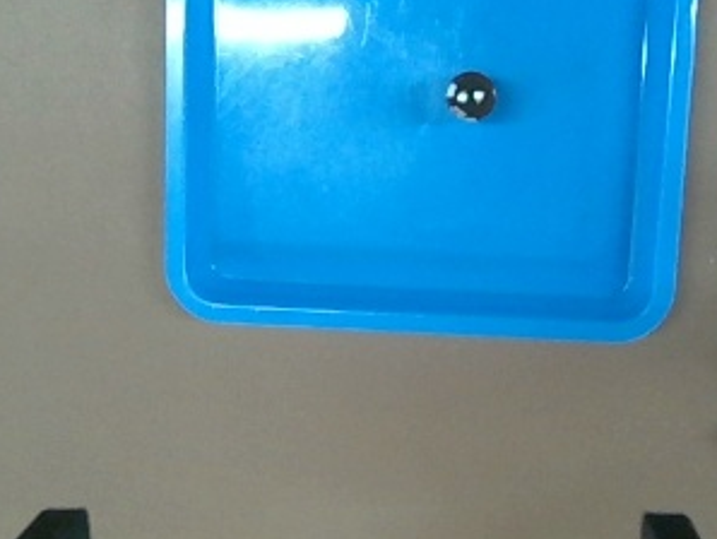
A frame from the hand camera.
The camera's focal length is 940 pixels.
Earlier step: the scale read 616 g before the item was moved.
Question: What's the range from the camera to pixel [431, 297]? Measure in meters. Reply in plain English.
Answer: The distance between the lens and pixel [431, 297] is 0.635 m.

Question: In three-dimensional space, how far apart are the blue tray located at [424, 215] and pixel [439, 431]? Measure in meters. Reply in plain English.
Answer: The segment joining the blue tray located at [424, 215] and pixel [439, 431] has a length of 0.154 m.

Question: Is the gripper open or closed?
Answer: Wide open

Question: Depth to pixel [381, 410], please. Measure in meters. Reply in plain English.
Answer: Pixel [381, 410] appears at a camera distance of 0.662 m.

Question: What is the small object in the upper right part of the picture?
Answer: It is a shiny, dark, round ball.

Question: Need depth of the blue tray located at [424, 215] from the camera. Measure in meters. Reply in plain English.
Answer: The blue tray located at [424, 215] is at a depth of 0.630 m.

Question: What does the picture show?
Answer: A small shiny dark ball sits in a blue tray on a grey-brown surface, with two dark gripper tips at the bottom edge.

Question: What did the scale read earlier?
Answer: 616 g

